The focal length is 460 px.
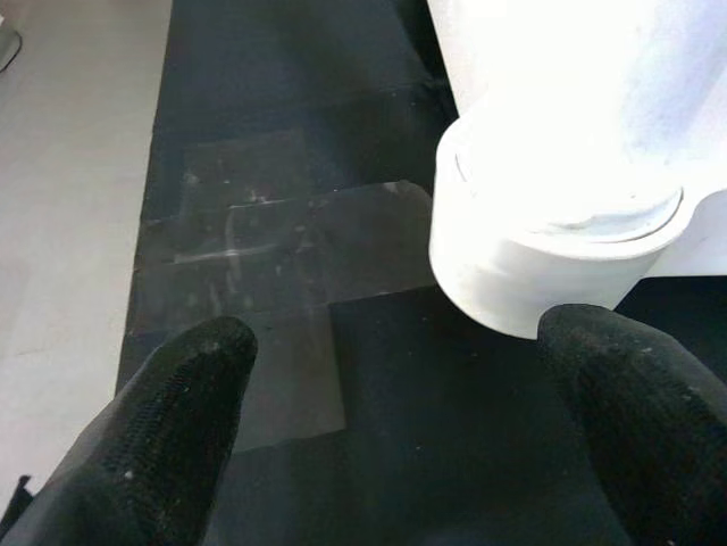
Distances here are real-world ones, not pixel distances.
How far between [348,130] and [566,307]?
153 millimetres

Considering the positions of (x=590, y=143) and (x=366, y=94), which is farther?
(x=366, y=94)

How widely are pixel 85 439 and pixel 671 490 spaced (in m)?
0.080

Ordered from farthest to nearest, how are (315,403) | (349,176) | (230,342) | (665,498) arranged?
(349,176), (315,403), (230,342), (665,498)

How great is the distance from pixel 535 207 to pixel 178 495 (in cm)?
8.1

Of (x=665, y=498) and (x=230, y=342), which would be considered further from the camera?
(x=230, y=342)

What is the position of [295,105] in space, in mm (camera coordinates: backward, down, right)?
(-235, -84, -38)

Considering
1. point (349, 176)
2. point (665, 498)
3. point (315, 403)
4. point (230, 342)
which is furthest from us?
point (349, 176)

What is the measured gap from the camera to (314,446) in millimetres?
137

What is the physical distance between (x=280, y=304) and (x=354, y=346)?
0.108ft

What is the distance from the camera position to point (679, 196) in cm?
9.2

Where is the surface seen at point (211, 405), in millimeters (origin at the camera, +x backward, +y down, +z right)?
(-76, 22, -26)

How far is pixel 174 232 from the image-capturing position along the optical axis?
0.195 meters

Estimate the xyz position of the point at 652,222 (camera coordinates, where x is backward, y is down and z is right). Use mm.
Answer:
(-89, -9, 55)

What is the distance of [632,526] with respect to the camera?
0.223 ft

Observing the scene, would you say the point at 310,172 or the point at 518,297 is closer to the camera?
the point at 518,297

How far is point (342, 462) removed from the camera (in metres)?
0.134

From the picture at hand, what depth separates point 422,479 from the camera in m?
0.127

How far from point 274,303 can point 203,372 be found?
92 mm

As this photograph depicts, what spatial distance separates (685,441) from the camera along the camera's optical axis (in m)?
0.061

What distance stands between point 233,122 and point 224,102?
0.019 meters

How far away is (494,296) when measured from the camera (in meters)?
0.117

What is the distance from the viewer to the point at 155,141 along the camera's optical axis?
0.236 m
